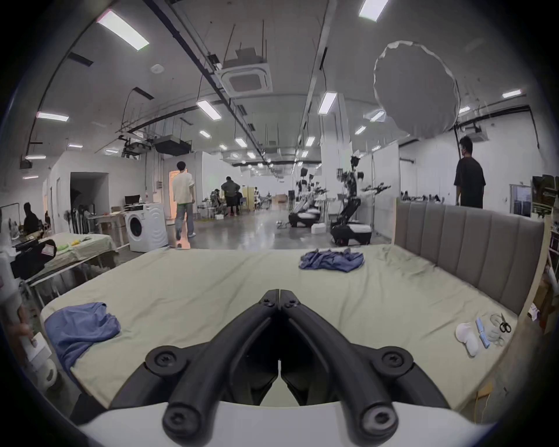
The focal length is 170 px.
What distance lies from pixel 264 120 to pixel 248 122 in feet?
2.77

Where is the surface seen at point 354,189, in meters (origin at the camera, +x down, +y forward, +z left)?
(-0.578, 2.529, -1.233)

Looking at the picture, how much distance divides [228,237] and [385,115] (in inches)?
337.25

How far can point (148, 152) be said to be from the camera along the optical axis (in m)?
5.42

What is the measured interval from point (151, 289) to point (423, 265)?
1.37 meters

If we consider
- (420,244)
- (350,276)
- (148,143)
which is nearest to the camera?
(350,276)

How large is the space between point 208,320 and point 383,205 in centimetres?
337.0

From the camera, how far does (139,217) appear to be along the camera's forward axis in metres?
2.13

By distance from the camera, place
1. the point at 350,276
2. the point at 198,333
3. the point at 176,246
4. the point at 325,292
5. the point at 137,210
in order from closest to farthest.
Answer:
the point at 198,333 < the point at 325,292 < the point at 350,276 < the point at 137,210 < the point at 176,246

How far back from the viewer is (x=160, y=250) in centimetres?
108.6

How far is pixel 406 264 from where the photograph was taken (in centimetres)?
74.3

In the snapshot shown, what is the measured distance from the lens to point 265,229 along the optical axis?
14.140 ft

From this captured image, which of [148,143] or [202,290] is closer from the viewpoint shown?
[202,290]

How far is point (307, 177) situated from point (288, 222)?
1.37 m

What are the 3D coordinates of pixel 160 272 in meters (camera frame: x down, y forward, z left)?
(0.265, 0.734, 0.652)

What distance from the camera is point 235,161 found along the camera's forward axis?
8034mm

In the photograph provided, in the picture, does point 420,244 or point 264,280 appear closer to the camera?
point 264,280

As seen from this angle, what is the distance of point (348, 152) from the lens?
3.65 m

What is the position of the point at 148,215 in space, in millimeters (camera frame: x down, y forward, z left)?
(-142, 2224, 2198)

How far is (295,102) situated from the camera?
595.1 cm

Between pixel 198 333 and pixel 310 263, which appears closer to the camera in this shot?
pixel 198 333

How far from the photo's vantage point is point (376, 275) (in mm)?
683

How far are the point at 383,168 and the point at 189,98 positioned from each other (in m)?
6.70
